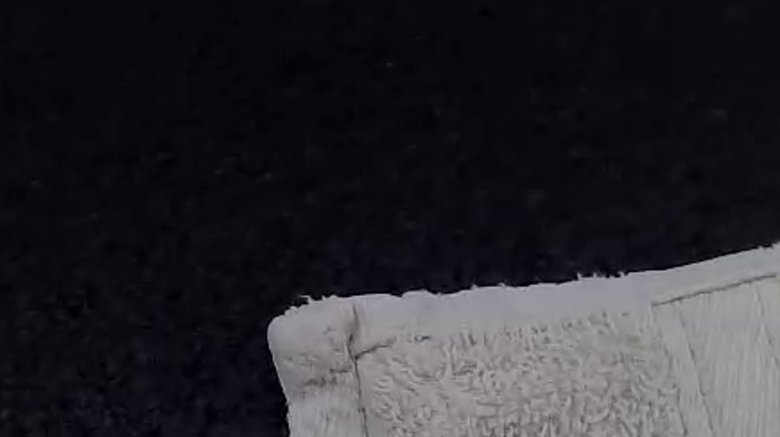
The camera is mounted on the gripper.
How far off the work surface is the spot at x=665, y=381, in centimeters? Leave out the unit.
0.0

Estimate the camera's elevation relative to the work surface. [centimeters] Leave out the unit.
12.9

